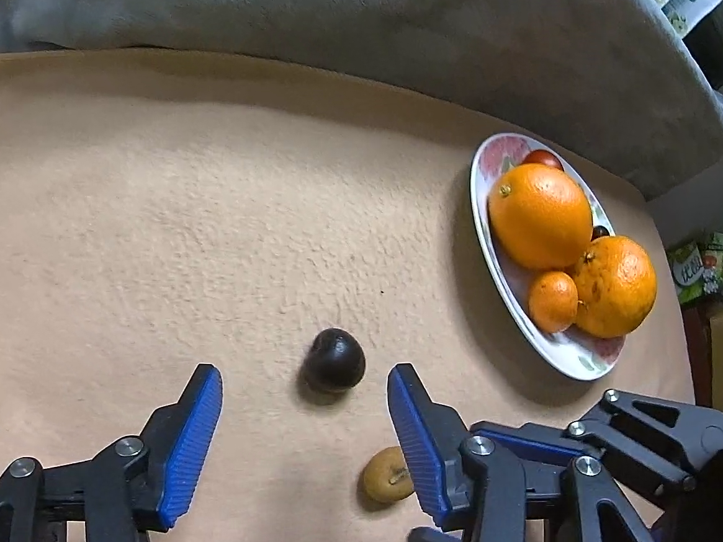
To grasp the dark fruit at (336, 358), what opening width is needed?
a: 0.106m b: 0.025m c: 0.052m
b
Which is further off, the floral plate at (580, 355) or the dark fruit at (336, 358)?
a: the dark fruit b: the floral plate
b
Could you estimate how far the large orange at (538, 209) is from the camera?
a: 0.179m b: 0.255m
a
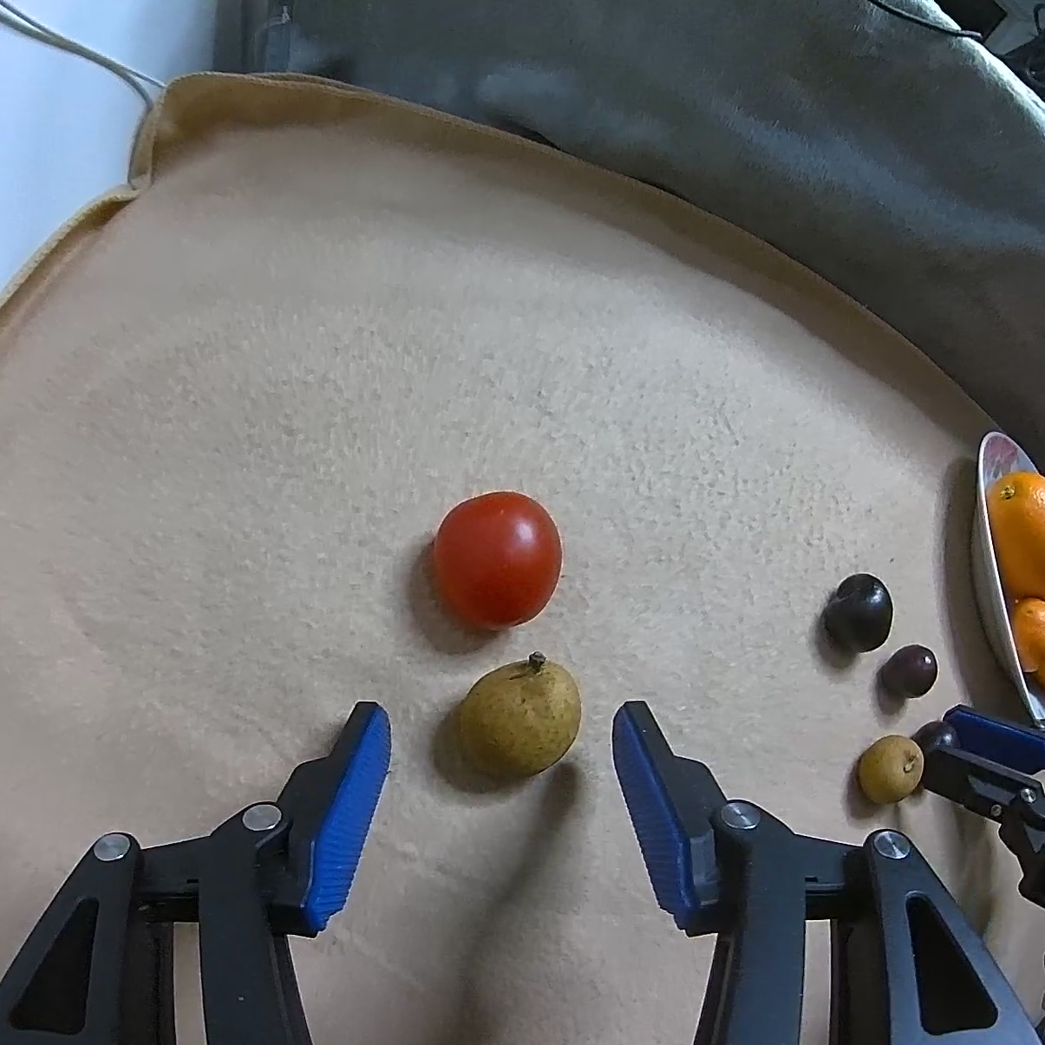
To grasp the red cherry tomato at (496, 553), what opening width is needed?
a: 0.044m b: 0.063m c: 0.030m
c
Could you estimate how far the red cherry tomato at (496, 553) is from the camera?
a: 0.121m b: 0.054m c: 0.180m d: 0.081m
a
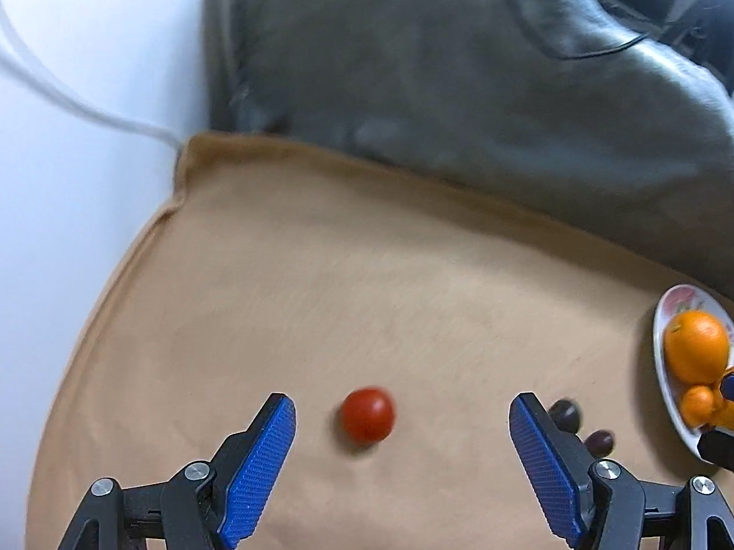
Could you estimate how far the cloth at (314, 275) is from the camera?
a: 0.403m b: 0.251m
b
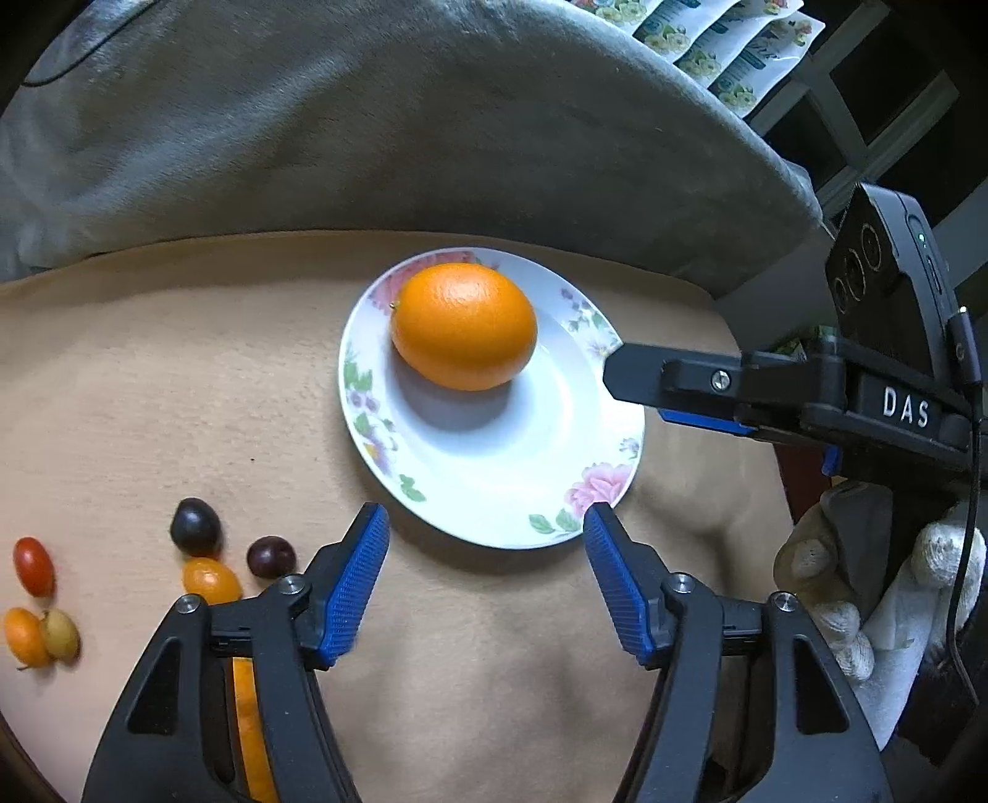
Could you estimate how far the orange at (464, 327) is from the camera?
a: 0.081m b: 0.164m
b
